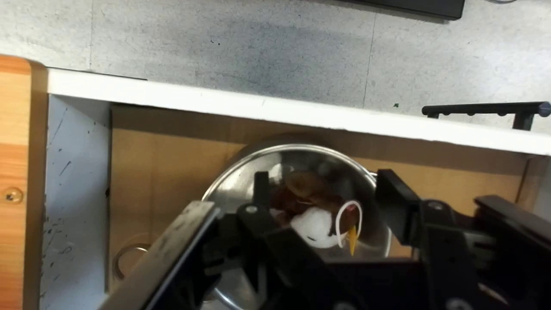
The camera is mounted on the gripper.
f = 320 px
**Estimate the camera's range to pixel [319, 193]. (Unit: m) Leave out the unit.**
0.214

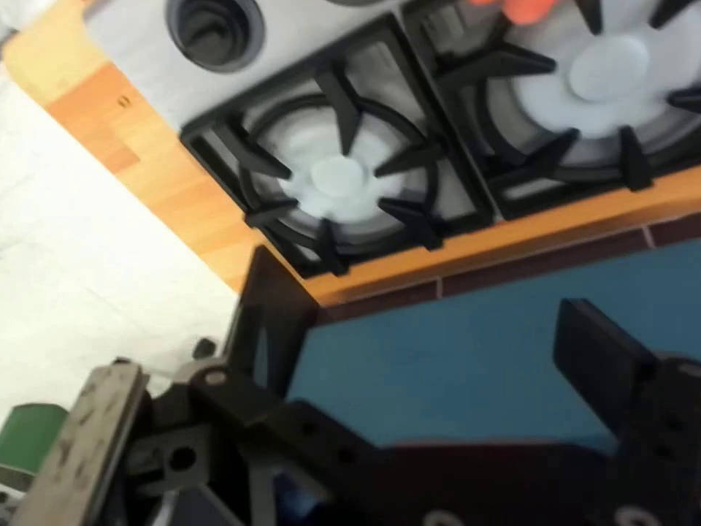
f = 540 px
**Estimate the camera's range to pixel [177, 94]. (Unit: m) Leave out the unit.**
0.287

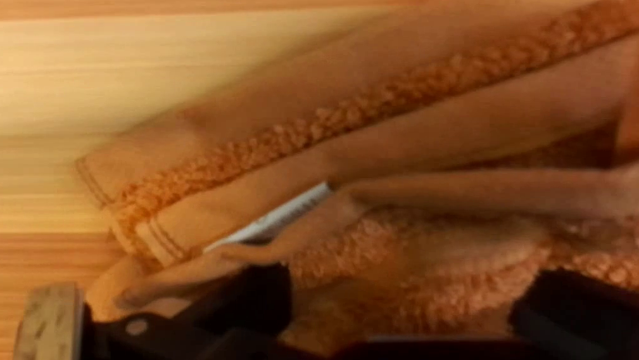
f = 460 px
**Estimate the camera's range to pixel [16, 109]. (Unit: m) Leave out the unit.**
0.123

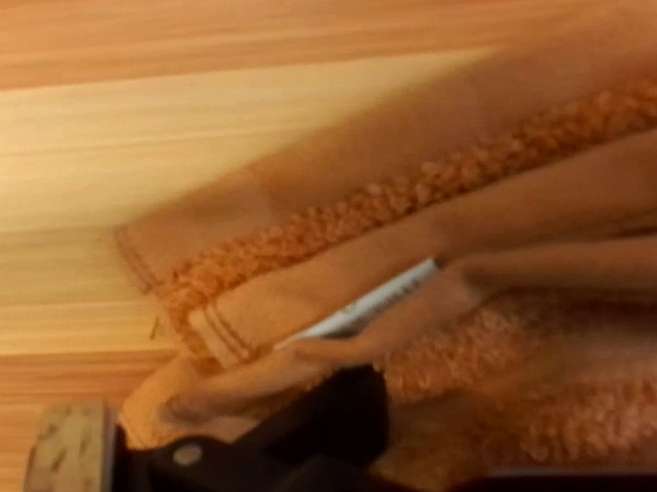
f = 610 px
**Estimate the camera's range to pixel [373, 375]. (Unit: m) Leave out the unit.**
0.127

